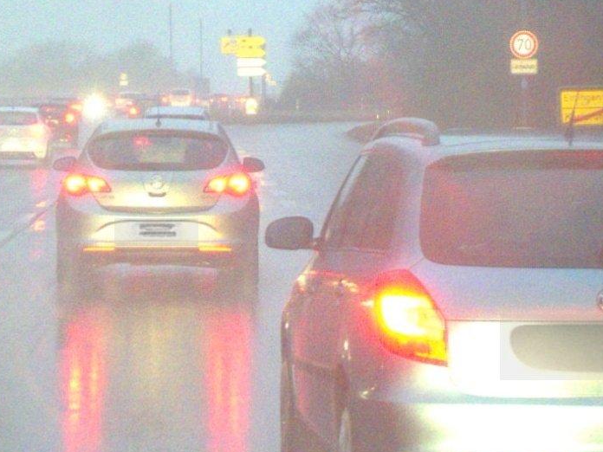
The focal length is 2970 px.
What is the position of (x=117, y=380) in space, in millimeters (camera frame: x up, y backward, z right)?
(-1289, -24872, -1540)

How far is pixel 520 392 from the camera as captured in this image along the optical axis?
9.37m

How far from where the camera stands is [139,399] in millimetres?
24860

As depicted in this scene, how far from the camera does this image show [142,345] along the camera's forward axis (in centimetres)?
2485

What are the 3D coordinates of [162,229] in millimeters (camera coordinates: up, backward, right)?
(-31, -24808, -1165)

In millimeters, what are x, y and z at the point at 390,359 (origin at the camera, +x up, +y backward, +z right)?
(-419, -9349, 279)

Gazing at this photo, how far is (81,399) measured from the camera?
24.8m

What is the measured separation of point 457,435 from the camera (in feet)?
30.7

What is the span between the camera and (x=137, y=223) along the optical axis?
81.4 ft

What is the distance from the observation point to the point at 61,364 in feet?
81.7

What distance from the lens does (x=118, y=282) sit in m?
24.8

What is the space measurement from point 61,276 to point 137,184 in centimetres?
99

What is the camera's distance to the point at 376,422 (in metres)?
9.34
